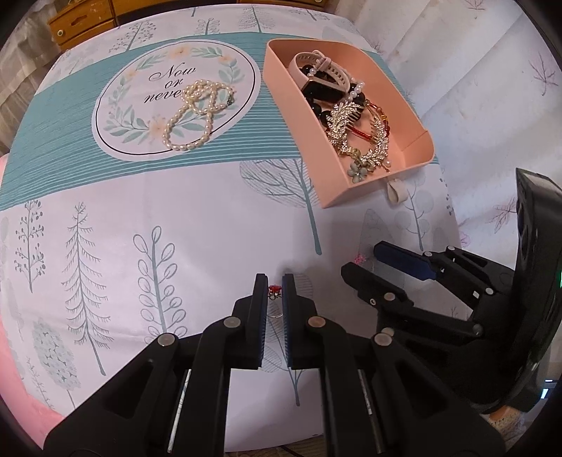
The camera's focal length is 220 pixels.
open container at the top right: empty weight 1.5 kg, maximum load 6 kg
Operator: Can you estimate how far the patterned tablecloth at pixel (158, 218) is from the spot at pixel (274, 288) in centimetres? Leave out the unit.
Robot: 10.6
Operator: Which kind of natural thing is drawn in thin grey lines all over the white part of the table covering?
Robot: Trees
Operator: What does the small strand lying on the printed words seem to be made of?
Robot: It seems to be made of pearl-like beads.
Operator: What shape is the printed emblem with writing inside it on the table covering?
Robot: The emblem is an oval.
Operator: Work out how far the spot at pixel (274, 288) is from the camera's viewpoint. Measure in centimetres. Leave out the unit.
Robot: 15.6
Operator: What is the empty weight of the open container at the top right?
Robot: The open container weighs 1.5 kg when empty.
